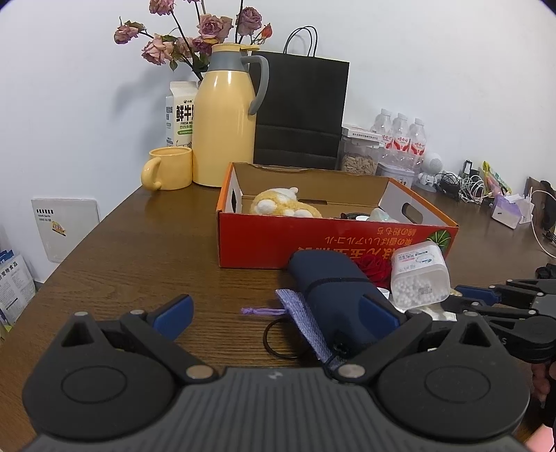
The camera sees the red box at (313, 243) at a depth of 287 mm.
The jar at (419, 274) is at a depth of 228 mm.
In camera coordinates, the purple bag at (305, 323) has a depth of 190 mm.
Of the yellow jug at (225, 121) and the yellow plush toy at (285, 203), the one with the larger depth is the yellow jug.
